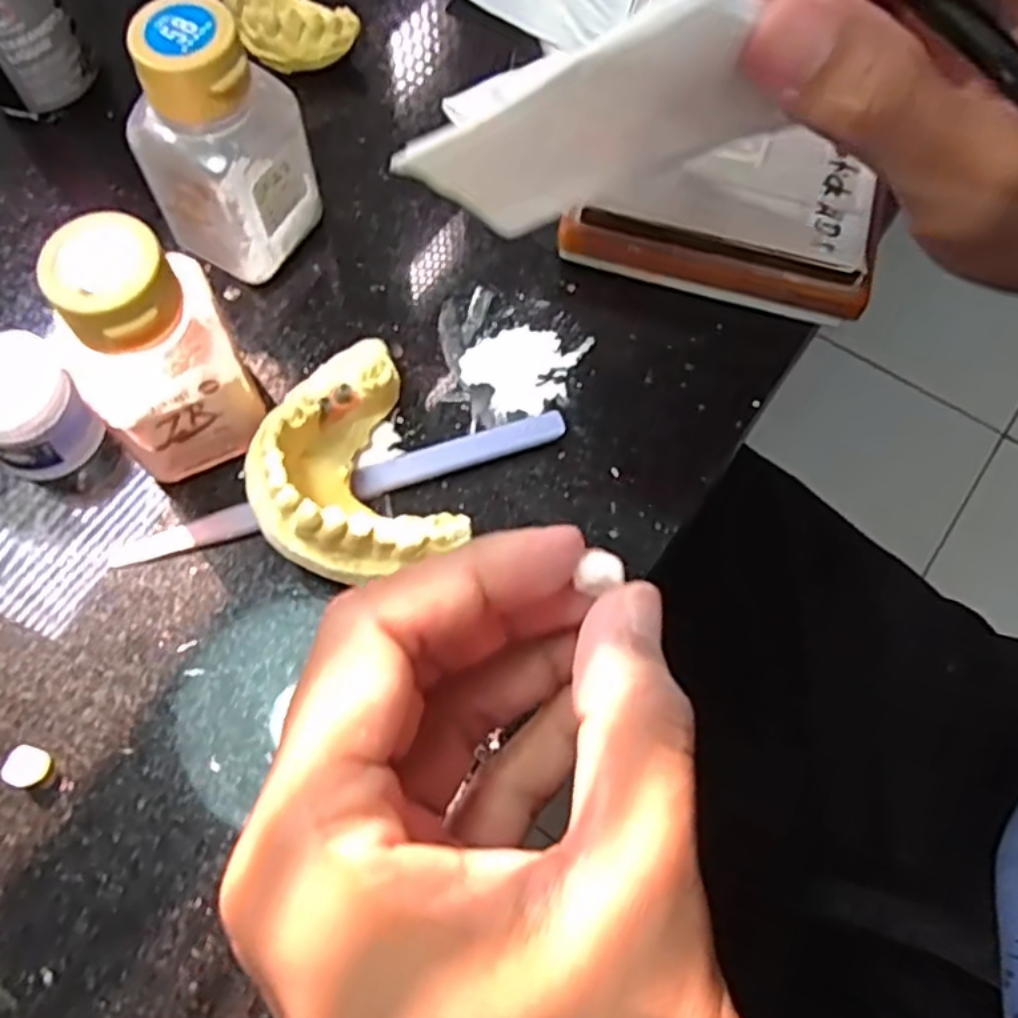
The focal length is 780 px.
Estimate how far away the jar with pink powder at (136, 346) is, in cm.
21.3
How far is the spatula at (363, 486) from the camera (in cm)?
23.6
